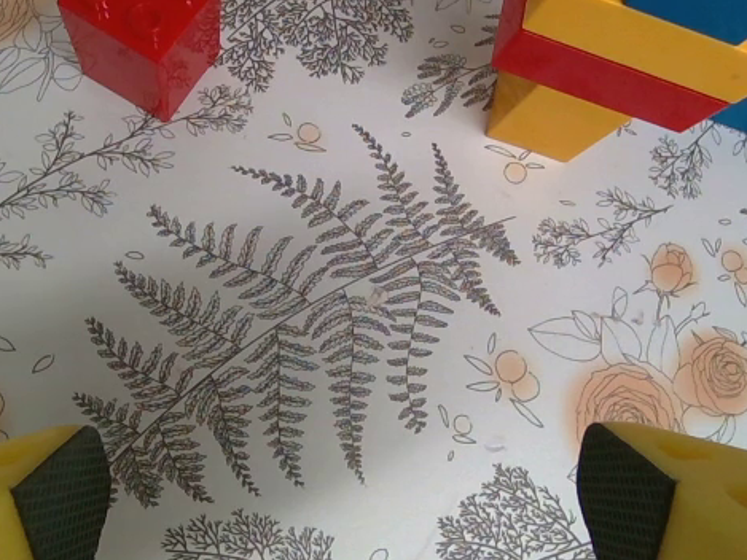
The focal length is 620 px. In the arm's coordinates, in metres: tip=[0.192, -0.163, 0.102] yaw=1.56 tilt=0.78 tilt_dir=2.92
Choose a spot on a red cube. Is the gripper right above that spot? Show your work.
Red cube: at (142, 16)
Spot straight below the gripper: (279, 441)
Gap right in the image ≈ -0.042 m
Gap up in the image ≈ 0.109 m
Image right, in the arm's axes = (cos(yaw), sin(yaw)) = (cos(1.56), sin(1.56)) = (0.011, 1.000)
Image up, in the arm's axes = (-sin(yaw), cos(yaw)) = (-1.000, 0.011)
Move = gap right × image right + gap up × image up = -0.042 × (0.011, 1.000) + 0.109 × (-1.000, 0.011) = (-0.109, -0.041) m
Target = tip + move = (0.192, -0.163) + (-0.109, -0.041) = (0.083, -0.204) m
Distance to move = √((-0.109)² + (-0.041)²) = 0.116 m
Lined up (within 0.02 m)? 0.116 ≥ 0.02, so no
